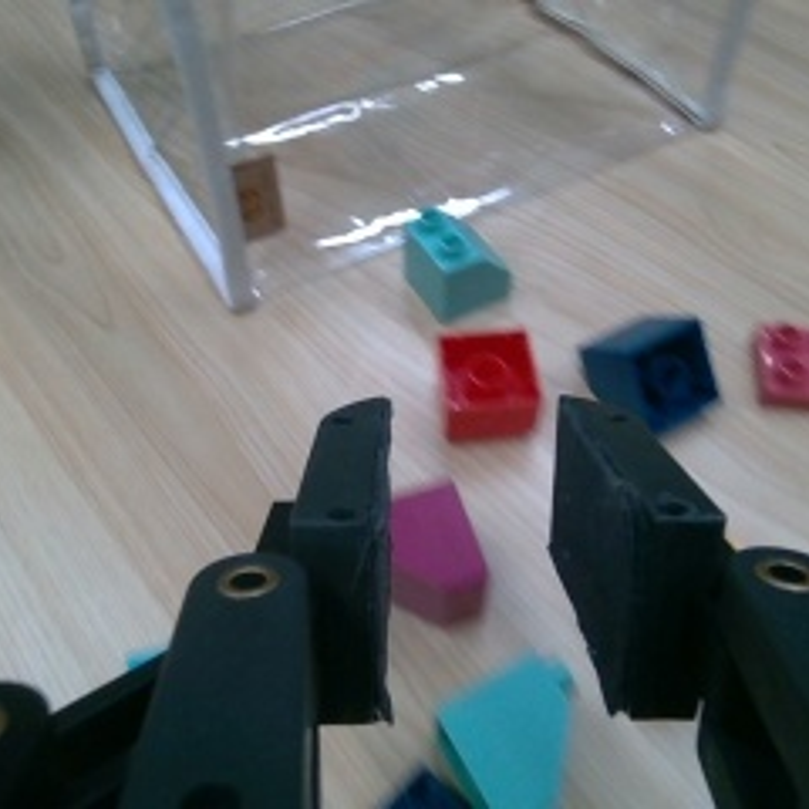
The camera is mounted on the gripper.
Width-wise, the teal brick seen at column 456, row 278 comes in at 43 millimeters.
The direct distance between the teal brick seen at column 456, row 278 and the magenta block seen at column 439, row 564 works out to 115 millimeters.
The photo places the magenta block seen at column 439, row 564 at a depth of 201 millimeters.
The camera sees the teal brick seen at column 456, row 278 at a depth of 271 millimeters.
